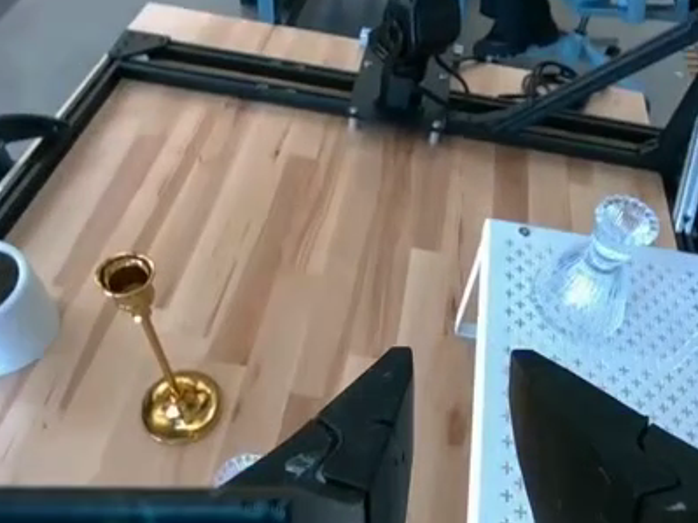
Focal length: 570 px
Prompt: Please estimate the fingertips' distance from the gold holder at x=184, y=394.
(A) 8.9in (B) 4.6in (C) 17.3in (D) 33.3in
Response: C

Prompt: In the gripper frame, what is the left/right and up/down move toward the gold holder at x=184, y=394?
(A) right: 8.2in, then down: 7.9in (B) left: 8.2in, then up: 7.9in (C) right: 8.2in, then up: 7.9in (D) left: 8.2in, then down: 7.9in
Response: D

